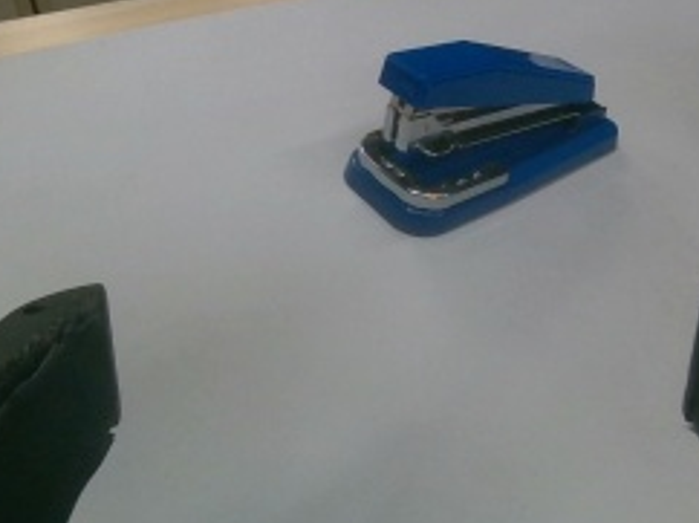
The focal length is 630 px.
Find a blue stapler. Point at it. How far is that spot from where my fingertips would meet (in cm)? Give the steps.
Where the fingertips would meet: pixel (391, 310), depth ≈ 11.4 cm
Blue stapler: pixel (498, 122), depth ≈ 26.7 cm
Ahead = object depth − fingertip depth = 26.7 − 11.4 = 15.3 cm
Right of the fingertips ≈ 5.9 cm
Down from the fingertips ≈ -7.0 cm
Distance = √(ahead² + right² + down²) = √(15.3² + 5.9² + (-7.0)²) = 17.8 cm
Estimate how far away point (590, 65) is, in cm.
37.3
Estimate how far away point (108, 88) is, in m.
0.32
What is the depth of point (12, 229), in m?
0.24
